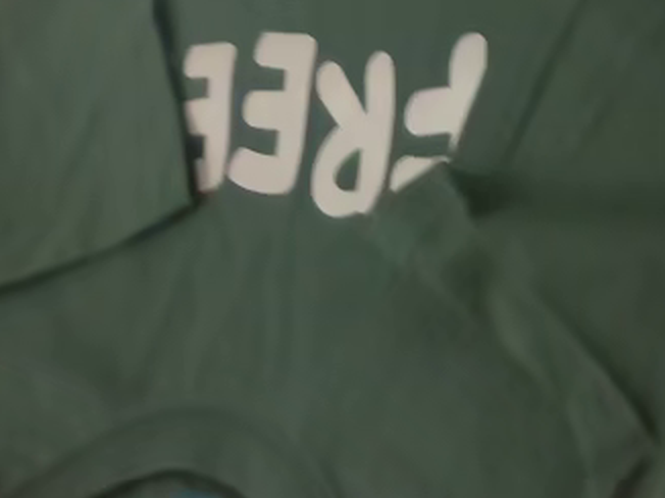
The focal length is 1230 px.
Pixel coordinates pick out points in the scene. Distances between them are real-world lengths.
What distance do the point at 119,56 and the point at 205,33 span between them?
4.7 centimetres

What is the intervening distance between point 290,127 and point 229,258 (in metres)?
0.05

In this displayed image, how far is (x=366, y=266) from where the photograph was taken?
0.36 m

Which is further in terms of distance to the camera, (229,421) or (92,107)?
(92,107)

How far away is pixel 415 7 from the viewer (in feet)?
1.22

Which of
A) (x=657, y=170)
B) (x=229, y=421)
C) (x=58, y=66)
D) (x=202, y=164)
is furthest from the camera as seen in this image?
(x=58, y=66)

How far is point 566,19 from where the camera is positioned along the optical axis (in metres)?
0.33

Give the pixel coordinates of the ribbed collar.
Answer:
(158,460)

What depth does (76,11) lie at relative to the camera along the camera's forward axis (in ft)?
1.67

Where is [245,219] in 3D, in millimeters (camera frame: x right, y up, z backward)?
(-29, 10, -407)

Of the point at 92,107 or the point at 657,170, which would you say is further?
the point at 92,107

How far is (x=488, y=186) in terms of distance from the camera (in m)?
0.33

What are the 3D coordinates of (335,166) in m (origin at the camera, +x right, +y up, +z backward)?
(0.001, 0.026, -0.381)

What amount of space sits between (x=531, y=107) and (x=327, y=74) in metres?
0.09

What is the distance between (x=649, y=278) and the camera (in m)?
0.29

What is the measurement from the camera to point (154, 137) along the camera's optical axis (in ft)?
1.48

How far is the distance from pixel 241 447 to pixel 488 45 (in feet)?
0.45

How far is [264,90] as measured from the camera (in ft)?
1.37
